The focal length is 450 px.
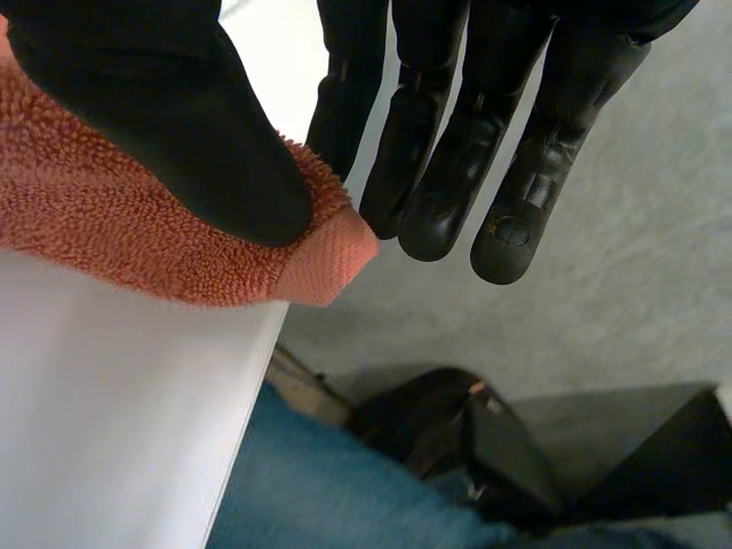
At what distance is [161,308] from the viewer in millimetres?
184

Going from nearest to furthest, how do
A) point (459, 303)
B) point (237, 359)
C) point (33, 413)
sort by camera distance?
point (33, 413)
point (237, 359)
point (459, 303)

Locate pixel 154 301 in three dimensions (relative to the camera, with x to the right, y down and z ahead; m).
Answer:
(-0.084, 0.012, 0.183)

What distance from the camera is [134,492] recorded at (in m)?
0.153

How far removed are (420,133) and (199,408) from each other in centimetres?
13.7

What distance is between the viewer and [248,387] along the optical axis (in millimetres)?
206

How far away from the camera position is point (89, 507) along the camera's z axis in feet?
0.462

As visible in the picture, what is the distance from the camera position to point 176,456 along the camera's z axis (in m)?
0.168

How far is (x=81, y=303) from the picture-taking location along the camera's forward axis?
16.2 cm

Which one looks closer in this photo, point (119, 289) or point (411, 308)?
point (119, 289)

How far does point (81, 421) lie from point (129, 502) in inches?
1.26

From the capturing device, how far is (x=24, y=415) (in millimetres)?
137

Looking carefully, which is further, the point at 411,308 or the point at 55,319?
the point at 411,308

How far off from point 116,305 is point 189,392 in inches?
1.76

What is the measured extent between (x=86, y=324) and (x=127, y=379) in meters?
0.025

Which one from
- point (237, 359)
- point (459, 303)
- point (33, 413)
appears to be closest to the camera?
point (33, 413)

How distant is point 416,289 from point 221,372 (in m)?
0.728

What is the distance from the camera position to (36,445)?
0.136 m

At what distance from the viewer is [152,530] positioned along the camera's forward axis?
153 mm

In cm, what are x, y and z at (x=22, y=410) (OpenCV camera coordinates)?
(-10.4, 4.3, 13.7)

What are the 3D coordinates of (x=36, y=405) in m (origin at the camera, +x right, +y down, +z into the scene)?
(-0.102, 0.042, 0.140)
